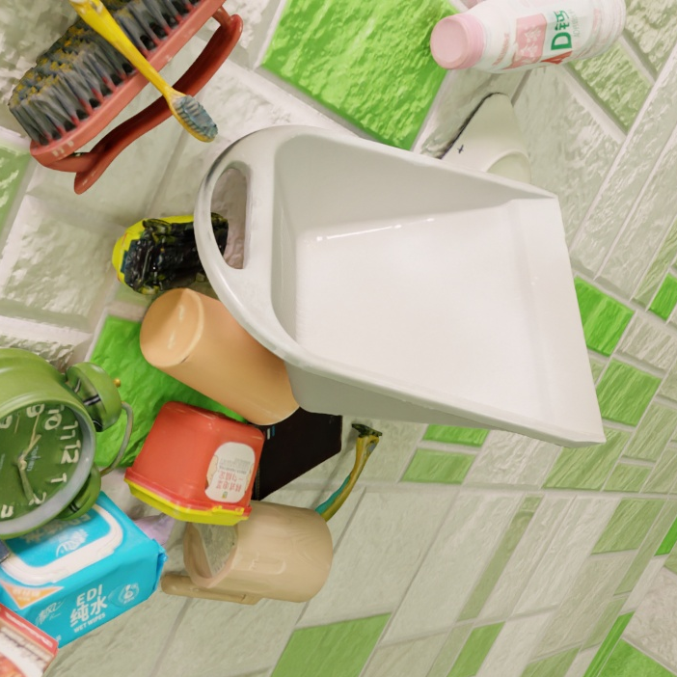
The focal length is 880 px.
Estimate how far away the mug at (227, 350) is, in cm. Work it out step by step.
Edge pixels: (143, 316), (298, 406)
Actual span ≈ 13.1 cm
Apparent span = sqrt((298 - 143)^2 + (406 - 316)^2) = 179 px
Distance = focal length * actual span / apparent span = 880 * 13.1 / 179 = 64.4 cm
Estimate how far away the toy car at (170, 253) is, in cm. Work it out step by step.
Edge pixels: (111, 259), (225, 248)
Actual span ≈ 7.7 cm
Apparent span = sqrt((225 - 111)^2 + (259 - 248)^2) = 115 px
Distance = focal length * actual span / apparent span = 880 * 7.7 / 115 = 58.9 cm
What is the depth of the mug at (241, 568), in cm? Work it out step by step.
Edge pixels: (182, 544), (332, 562)
Actual span ≈ 13.3 cm
Apparent span = sqrt((332 - 182)^2 + (562 - 544)^2) = 151 px
Distance = focal length * actual span / apparent span = 880 * 13.3 / 151 = 77.5 cm
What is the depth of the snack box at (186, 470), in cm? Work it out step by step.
Edge pixels: (125, 471), (250, 509)
Actual span ≈ 10.0 cm
Apparent span = sqrt((250 - 125)^2 + (509 - 471)^2) = 131 px
Distance = focal length * actual span / apparent span = 880 * 10.0 / 131 = 67.2 cm
